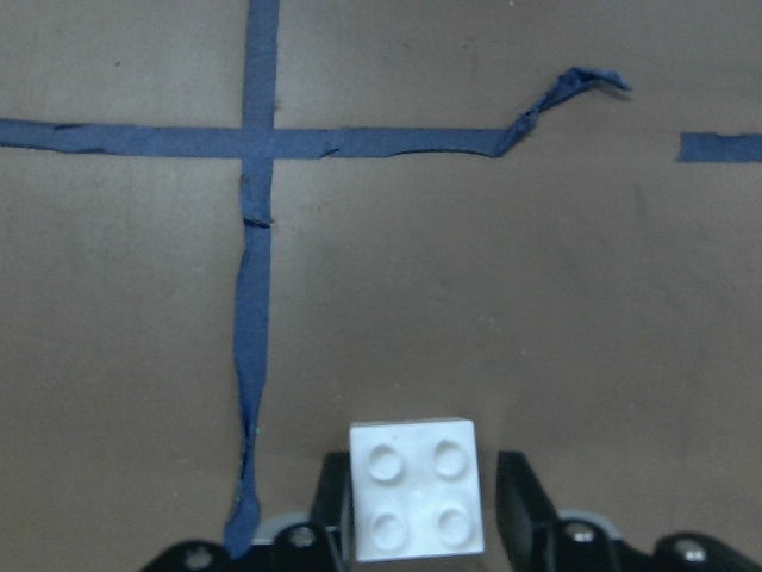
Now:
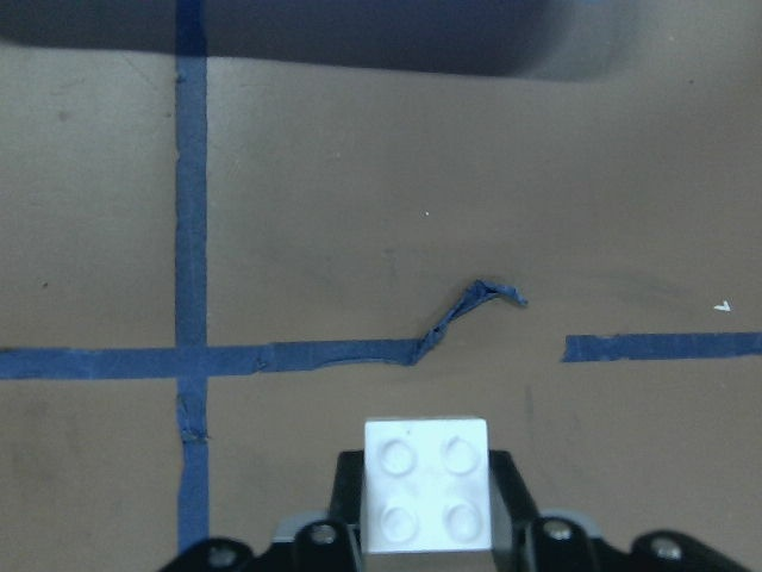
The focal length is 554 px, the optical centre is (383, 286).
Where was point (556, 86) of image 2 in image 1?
out of view
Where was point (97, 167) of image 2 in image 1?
out of view
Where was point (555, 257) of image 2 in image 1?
[661, 49]
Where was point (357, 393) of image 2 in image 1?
[437, 184]
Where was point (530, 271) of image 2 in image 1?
[632, 62]
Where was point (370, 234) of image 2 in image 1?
[450, 21]
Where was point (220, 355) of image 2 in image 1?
[288, 137]
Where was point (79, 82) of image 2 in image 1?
out of view
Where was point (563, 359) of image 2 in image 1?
[679, 158]
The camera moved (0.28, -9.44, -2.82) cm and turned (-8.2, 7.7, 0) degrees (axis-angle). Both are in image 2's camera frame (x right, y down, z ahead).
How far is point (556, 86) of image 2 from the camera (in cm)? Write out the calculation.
In image 1: out of view, so can't triangulate
Depth ~ 21.3 cm
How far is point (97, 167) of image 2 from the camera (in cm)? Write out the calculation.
In image 1: out of view, so can't triangulate
Depth ~ 18.4 cm
